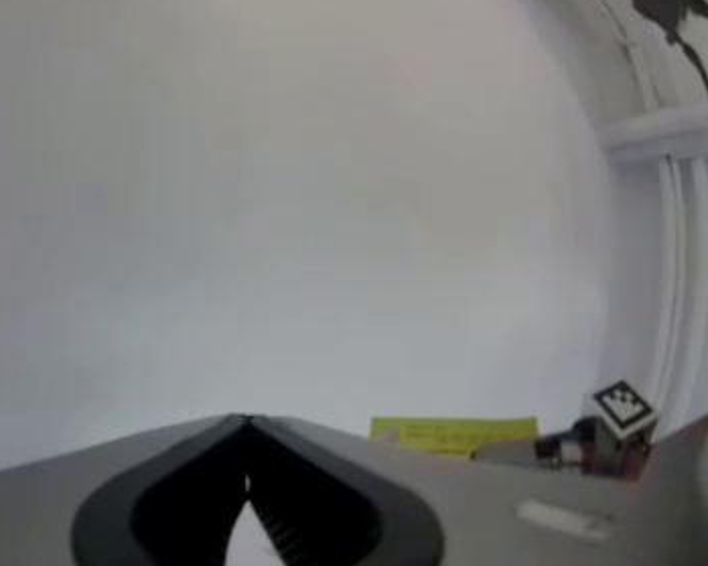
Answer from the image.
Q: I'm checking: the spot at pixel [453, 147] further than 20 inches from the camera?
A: yes
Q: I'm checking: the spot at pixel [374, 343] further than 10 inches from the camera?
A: yes
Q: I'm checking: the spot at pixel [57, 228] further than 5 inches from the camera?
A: yes
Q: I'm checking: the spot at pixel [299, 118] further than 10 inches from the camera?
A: yes
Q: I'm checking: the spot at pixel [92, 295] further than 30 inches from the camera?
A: no
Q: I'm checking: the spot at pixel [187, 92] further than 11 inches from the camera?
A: yes
